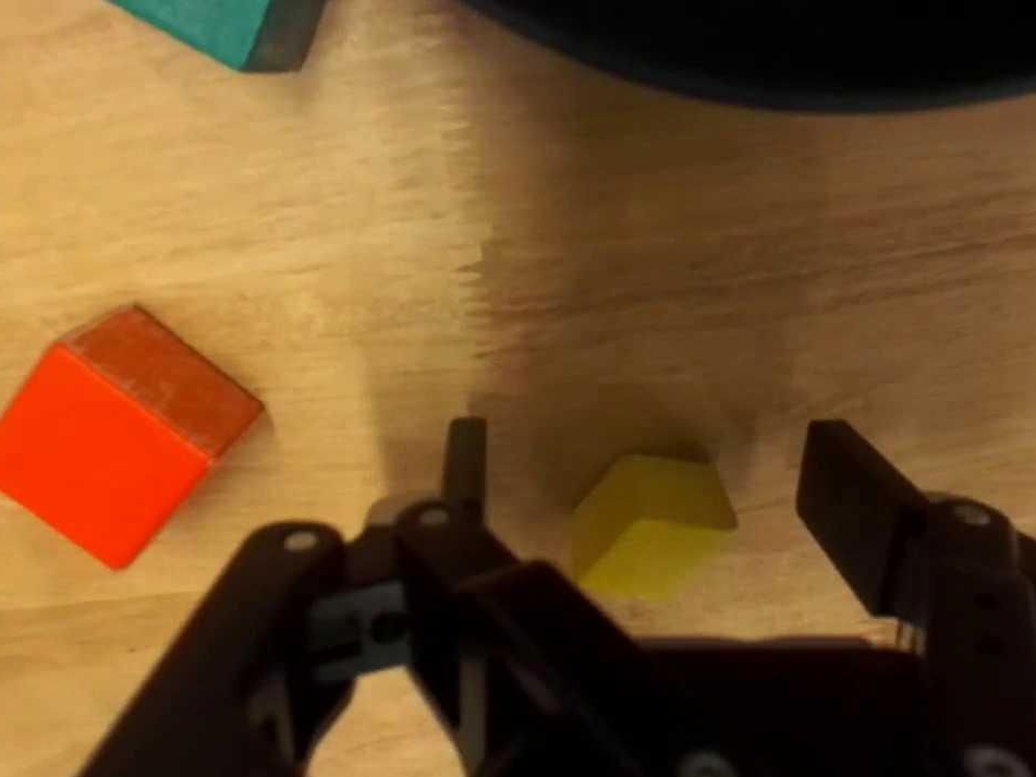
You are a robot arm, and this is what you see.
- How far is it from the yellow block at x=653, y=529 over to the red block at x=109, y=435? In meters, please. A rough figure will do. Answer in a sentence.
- The red block at x=109, y=435 lies at a distance from the yellow block at x=653, y=529 of about 0.11 meters.
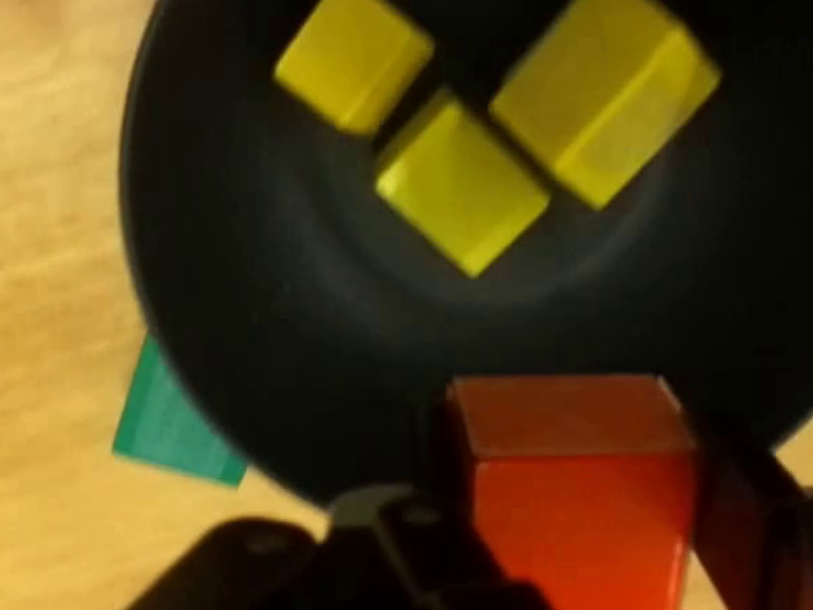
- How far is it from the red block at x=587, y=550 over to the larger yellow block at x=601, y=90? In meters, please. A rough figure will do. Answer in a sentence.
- The larger yellow block at x=601, y=90 lies at a distance from the red block at x=587, y=550 of about 0.12 meters.
